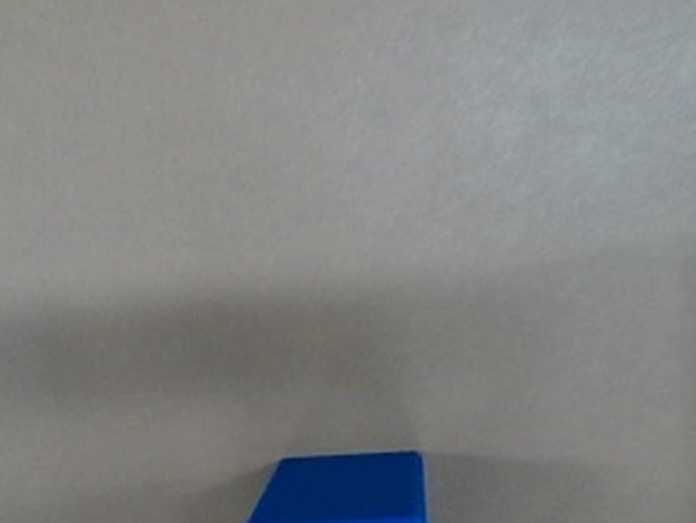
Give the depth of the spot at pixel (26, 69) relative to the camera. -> 29.5 centimeters.
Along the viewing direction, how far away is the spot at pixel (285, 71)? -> 29.0 centimeters.
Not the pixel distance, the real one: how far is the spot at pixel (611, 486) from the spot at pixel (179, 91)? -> 17.6 centimeters.
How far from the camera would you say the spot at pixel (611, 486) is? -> 29.0 centimeters.
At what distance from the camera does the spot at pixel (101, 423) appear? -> 29.9 centimeters.
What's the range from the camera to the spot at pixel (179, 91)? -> 29.2 centimeters.
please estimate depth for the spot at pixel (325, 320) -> 29.3 centimeters.
